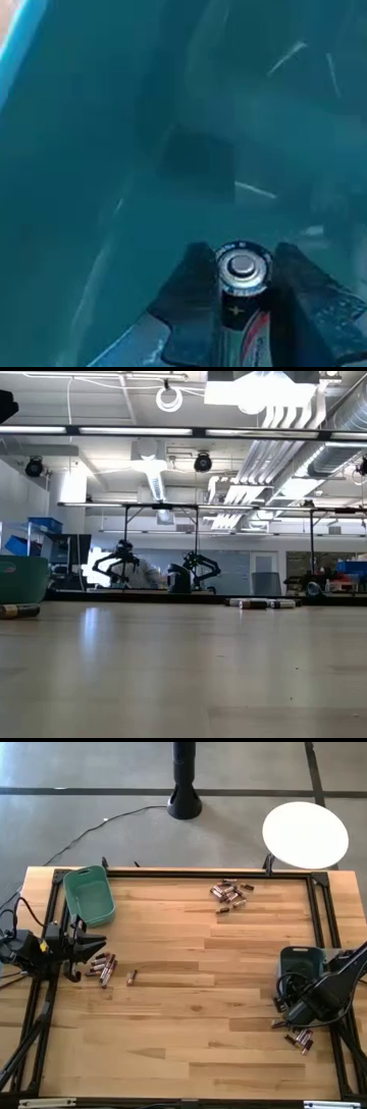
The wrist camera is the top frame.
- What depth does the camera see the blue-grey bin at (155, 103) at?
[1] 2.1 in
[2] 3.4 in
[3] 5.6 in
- [3]
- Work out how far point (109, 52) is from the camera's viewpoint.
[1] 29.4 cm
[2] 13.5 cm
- [2]
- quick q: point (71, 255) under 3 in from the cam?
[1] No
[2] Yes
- [1]
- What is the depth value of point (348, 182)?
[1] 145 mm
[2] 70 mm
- [1]
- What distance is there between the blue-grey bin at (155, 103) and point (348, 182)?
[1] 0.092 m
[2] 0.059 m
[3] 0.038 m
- [2]
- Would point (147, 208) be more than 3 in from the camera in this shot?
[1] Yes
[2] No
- [1]
